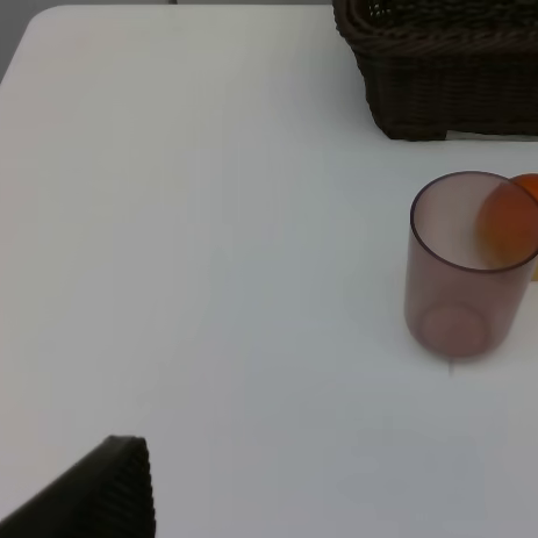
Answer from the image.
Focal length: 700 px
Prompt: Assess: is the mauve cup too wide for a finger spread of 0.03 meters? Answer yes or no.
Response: Yes.

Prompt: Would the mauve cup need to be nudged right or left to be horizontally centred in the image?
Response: Left.

